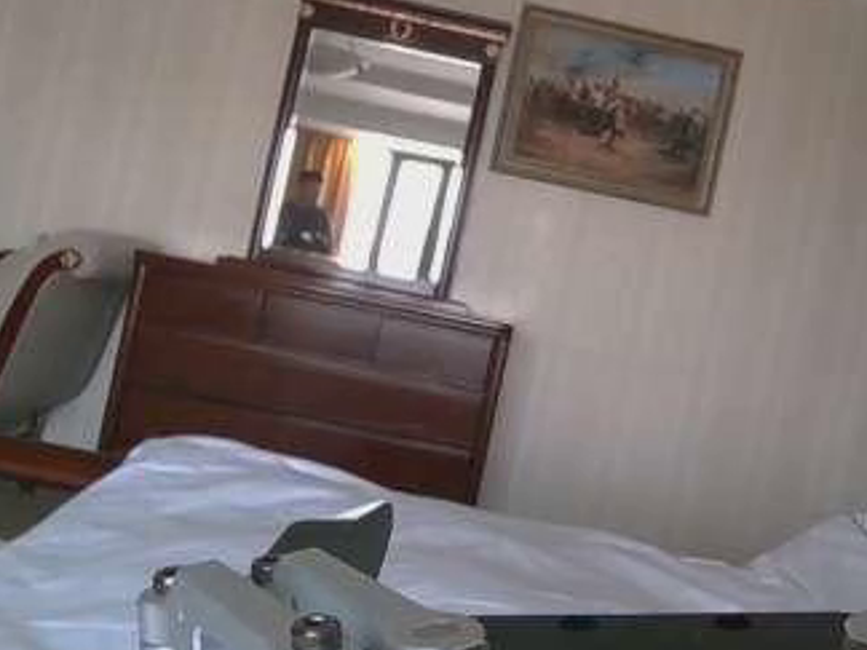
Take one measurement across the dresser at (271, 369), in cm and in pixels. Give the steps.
Real size ≈ 110.6 cm
Edges: (120, 348), (496, 402)
Apparent size = √((496 − 120)² + (402 − 348)²) = 380 px
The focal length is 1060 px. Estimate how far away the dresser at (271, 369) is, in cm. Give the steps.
Depth = focal length × real size / apparent size = 1060 × 110.6 / 380 = 308.5 cm
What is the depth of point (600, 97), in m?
3.627
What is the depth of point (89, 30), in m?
3.490
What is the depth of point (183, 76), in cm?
351.7
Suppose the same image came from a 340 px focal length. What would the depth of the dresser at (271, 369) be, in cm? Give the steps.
Depth = focal length × real size / apparent size = 340 × 110.6 / 380 = 99.0 cm
